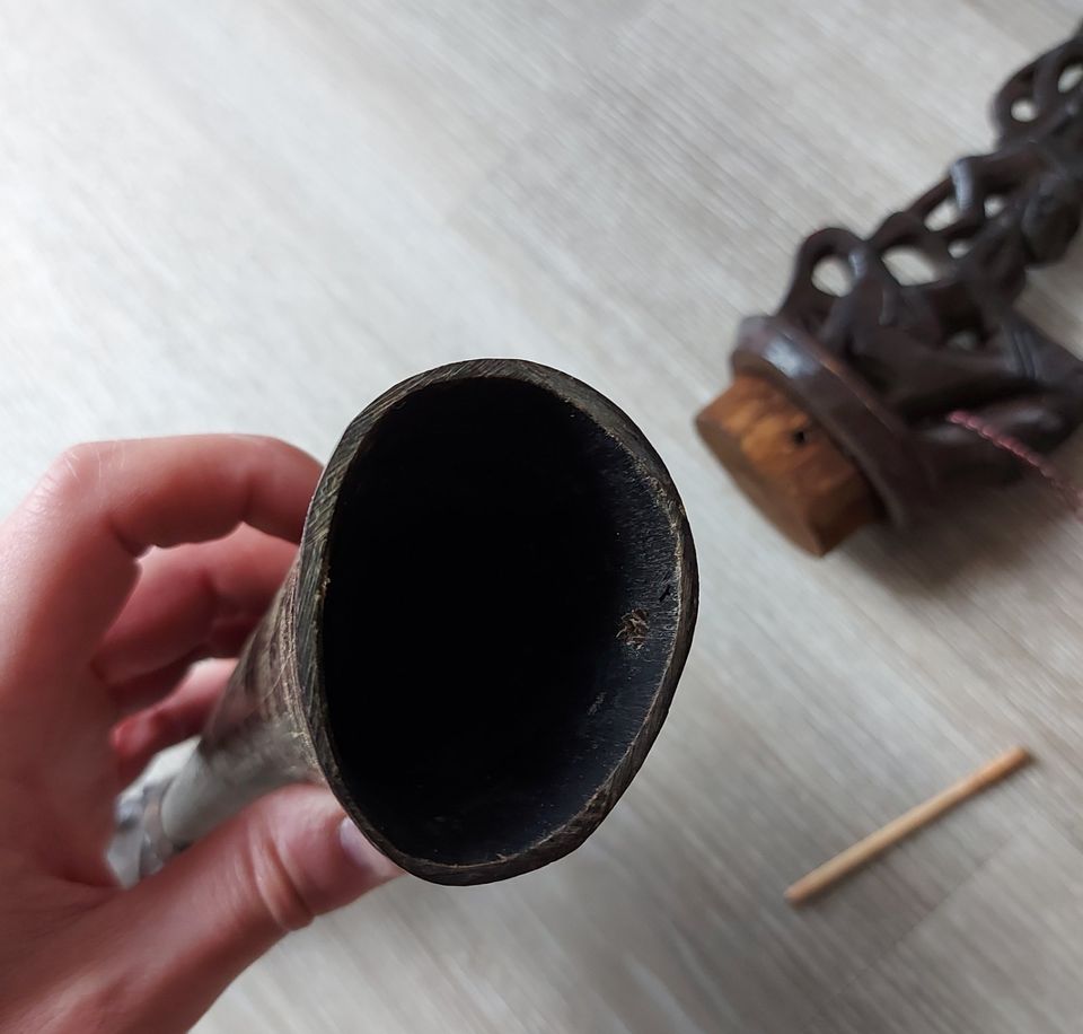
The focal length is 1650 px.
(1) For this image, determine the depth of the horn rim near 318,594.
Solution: approx. 24.7 cm
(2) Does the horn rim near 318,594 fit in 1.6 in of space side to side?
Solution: no
